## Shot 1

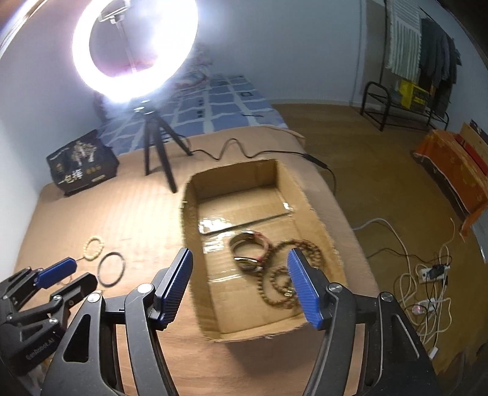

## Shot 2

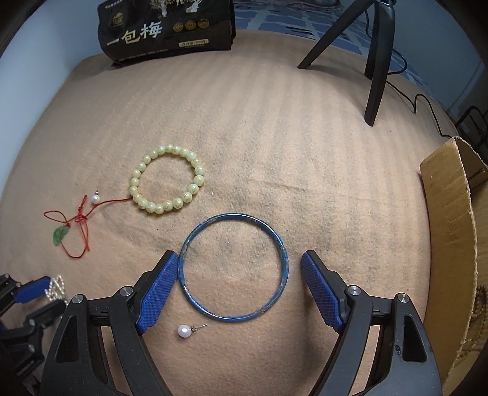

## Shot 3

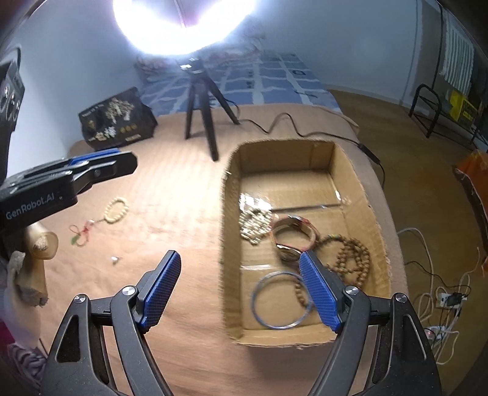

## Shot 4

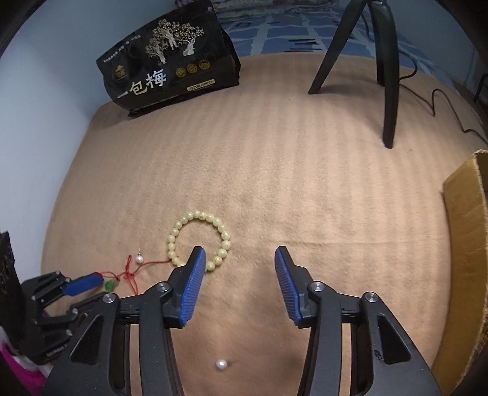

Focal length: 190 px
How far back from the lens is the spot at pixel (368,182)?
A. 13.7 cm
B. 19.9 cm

A

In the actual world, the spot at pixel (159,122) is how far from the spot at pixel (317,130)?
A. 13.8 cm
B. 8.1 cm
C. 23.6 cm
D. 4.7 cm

C

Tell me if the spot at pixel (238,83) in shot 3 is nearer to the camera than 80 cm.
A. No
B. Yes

B

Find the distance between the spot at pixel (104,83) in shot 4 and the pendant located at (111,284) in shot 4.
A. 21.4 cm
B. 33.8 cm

B

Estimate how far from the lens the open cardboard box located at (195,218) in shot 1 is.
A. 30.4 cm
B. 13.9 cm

A

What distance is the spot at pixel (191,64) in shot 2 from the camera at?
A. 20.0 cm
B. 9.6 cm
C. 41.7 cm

A

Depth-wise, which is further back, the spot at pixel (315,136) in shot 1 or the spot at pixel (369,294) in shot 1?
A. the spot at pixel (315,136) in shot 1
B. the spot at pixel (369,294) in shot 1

A

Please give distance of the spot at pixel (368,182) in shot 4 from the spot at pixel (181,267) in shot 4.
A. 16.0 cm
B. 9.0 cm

A

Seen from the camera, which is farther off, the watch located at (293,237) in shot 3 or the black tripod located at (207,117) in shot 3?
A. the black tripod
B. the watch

A

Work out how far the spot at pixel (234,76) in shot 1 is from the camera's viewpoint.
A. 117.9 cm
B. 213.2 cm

A

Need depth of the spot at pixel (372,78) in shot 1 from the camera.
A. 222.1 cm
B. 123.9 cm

B

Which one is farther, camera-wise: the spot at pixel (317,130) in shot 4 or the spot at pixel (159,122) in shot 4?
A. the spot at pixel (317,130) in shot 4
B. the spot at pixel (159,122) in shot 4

B

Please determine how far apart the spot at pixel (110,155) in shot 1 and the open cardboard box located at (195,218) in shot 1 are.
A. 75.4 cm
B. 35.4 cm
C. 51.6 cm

B

